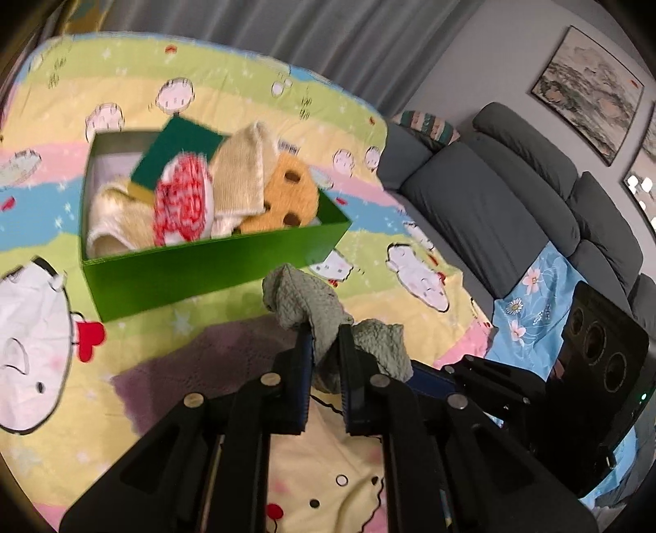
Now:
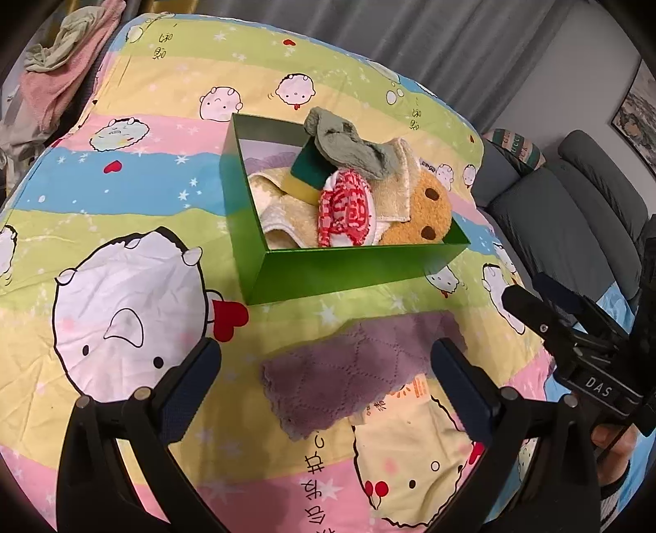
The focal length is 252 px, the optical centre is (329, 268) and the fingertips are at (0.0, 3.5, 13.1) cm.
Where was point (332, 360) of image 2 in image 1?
[176, 372]
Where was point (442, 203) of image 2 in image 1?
[304, 184]
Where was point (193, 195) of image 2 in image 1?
[66, 221]
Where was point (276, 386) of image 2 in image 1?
[129, 403]
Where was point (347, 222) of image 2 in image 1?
[180, 219]
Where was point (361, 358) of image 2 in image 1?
[204, 368]
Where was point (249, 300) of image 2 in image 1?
[102, 317]
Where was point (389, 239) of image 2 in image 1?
[244, 233]
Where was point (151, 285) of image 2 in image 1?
[28, 314]
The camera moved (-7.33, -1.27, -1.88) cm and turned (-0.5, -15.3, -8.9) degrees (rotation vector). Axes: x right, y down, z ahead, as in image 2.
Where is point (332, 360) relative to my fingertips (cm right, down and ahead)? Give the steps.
Match in image 1: (176, 372)
Lens distortion: too large to triangulate
Estimated depth ~ 17.4 cm
Right of the camera ~ 0.3 cm
Down from the camera ~ 6.7 cm
Offset = (right, down, depth) - fingertips = (0.3, 6.7, 17.4) - (0.0, 3.5, 13.1) = (0.3, 3.2, 4.3) cm
Would closing now pinch that exact spot? no
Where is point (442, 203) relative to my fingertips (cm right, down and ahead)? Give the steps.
Match in image 1: (304, 184)
Lens distortion: too large to triangulate
Estimated depth ~ 24.8 cm
Right of the camera ~ 12.4 cm
Down from the camera ~ -7.0 cm
Offset = (right, down, depth) - fingertips = (12.4, -7.0, 24.8) - (0.0, 3.5, 13.1) = (12.4, -10.5, 11.7) cm
Would closing now pinch that exact spot? no
